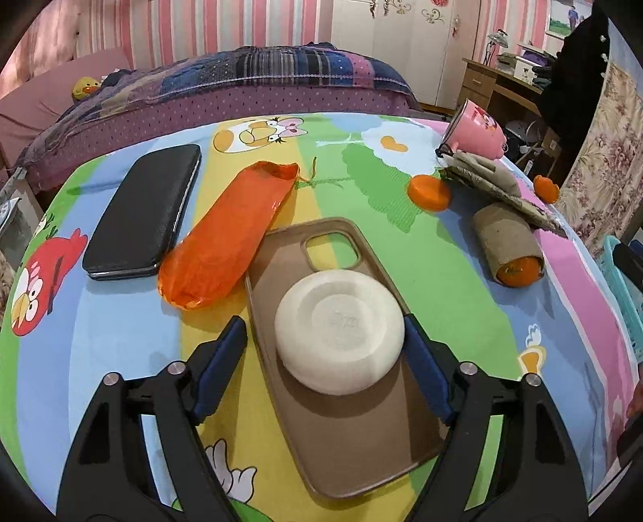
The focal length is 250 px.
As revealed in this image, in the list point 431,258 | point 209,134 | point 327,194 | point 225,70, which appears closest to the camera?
point 431,258

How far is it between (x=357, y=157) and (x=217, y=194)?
0.456ft

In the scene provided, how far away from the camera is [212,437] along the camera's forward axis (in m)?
0.081

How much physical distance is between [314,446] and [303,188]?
17.6 centimetres

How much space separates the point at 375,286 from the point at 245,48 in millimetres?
2642

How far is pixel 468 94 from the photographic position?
147.6 centimetres

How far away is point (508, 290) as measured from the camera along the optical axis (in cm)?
14.1

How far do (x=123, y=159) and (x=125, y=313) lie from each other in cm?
24.5

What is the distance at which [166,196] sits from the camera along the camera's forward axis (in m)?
0.162

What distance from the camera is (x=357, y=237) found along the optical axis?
15.7 cm

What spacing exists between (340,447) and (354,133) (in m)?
0.292

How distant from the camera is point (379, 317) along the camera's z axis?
0.104 metres

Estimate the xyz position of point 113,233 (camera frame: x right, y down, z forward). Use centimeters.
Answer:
(-15.4, -1.7, 13.6)

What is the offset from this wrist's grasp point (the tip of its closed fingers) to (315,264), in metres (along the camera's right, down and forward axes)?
(-0.003, -0.029, 0.016)

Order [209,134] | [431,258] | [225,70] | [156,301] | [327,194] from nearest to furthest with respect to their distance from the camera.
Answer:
[156,301]
[431,258]
[327,194]
[209,134]
[225,70]

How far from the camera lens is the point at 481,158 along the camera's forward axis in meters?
0.189

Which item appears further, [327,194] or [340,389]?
[327,194]

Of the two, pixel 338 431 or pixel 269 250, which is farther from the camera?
pixel 269 250

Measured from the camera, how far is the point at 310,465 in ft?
0.249

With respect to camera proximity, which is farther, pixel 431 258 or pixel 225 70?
pixel 225 70

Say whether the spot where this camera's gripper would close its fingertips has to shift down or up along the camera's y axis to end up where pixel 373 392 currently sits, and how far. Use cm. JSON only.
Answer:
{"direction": "down", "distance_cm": 2.8}

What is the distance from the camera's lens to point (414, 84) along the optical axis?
1.939 m

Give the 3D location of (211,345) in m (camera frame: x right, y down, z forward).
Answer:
(-0.042, 0.035, 0.085)

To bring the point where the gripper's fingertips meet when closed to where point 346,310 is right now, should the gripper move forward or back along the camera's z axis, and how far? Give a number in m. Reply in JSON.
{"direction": "back", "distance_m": 0.024}

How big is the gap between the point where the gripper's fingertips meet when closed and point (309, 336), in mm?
33

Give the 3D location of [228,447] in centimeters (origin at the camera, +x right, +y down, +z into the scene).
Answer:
(-4.1, 8.4, 7.9)

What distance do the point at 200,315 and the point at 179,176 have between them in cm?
12.6
